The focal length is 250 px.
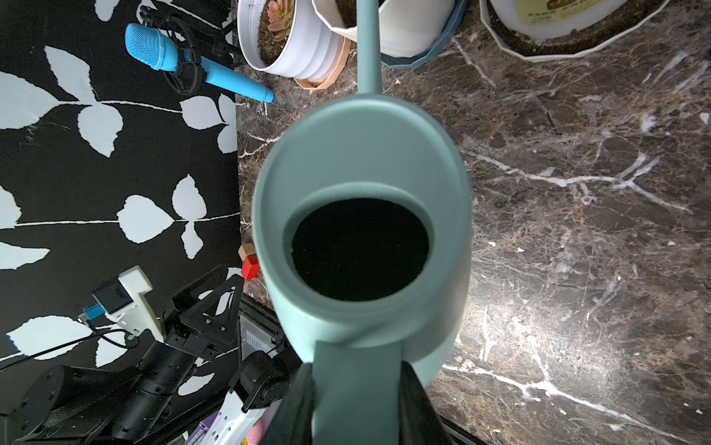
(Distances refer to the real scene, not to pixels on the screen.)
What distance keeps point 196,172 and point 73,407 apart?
1.636 ft

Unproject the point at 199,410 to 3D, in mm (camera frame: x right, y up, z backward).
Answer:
(-436, -484, -711)

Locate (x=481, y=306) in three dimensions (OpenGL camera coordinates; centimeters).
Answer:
(16.7, -9.2, -32.0)

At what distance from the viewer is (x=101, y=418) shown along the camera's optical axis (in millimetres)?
258

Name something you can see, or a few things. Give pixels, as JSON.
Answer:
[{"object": "watering can", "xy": [361, 162]}]

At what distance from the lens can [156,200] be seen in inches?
22.57

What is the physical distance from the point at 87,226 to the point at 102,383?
1.250 feet

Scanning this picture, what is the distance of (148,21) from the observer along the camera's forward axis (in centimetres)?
39.1

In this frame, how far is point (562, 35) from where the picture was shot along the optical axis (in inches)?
9.45

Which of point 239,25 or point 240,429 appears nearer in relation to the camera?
point 239,25

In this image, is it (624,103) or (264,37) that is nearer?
(624,103)

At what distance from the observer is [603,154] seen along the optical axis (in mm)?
237

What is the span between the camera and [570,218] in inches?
10.11

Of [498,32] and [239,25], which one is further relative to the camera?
[239,25]

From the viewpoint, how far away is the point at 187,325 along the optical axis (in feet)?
0.961

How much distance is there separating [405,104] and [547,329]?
315 mm

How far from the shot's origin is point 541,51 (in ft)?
0.827

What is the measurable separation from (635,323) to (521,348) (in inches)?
4.07
